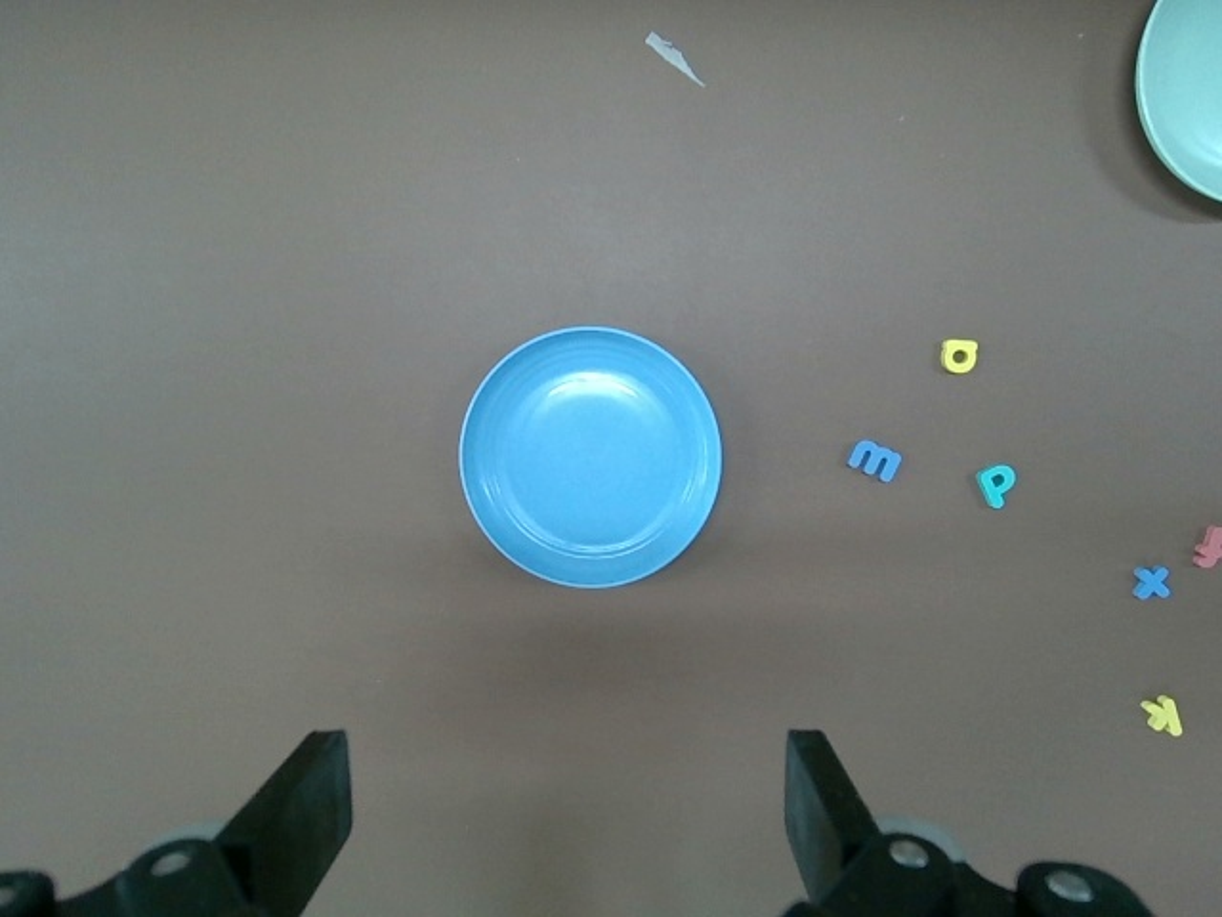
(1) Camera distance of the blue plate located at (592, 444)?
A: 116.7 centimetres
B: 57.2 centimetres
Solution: B
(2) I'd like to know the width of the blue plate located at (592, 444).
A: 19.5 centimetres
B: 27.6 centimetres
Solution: A
